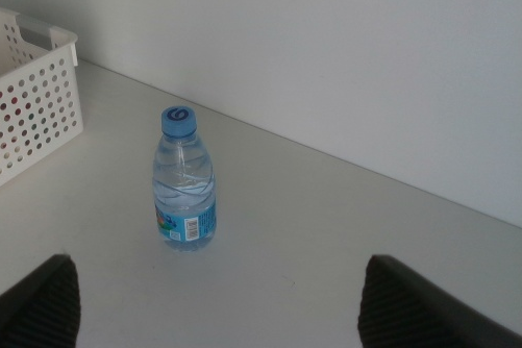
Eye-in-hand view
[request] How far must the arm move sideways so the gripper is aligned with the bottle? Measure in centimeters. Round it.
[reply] Left: 2 cm.
